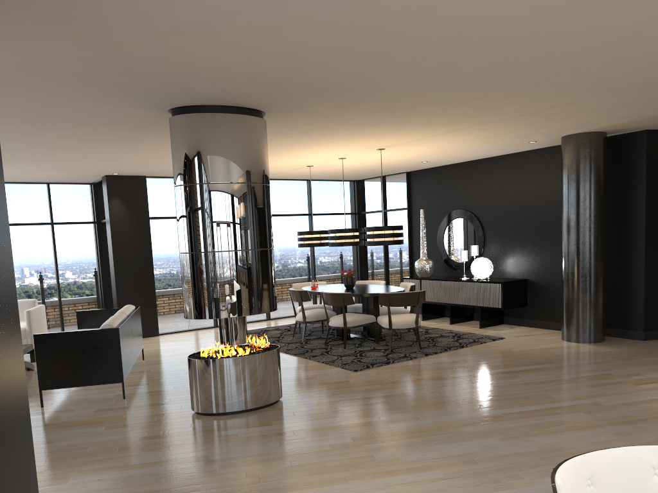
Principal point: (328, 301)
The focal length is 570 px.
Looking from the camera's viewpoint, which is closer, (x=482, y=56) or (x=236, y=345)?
(x=482, y=56)

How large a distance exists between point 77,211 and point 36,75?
686 centimetres

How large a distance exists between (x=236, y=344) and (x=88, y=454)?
61.0 inches

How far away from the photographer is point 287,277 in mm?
11319

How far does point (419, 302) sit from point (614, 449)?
207 inches

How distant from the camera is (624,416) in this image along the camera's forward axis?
4.62 m

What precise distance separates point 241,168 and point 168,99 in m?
0.81

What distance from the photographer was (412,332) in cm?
890

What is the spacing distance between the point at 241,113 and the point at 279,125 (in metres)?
0.92

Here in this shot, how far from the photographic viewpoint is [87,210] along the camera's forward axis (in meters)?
10.3

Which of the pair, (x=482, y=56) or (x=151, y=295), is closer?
(x=482, y=56)

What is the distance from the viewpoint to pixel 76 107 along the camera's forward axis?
15.4 ft

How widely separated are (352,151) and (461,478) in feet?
17.8

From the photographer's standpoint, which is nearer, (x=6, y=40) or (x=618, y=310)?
(x=6, y=40)

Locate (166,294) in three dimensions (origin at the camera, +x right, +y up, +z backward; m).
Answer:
(-2.86, 0.10, -9.98)

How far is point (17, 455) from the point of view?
7.90ft

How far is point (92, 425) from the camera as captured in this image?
5058 millimetres

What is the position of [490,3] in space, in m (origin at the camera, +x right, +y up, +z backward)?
(0.84, 1.55, -2.96)

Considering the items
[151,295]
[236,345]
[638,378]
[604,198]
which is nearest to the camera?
[236,345]

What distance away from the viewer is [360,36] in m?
3.36

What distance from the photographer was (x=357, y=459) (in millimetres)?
4002

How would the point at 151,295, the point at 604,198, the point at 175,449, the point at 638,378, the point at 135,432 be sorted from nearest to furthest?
the point at 175,449
the point at 135,432
the point at 638,378
the point at 604,198
the point at 151,295

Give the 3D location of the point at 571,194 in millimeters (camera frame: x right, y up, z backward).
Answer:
(3170, 1386, -7412)
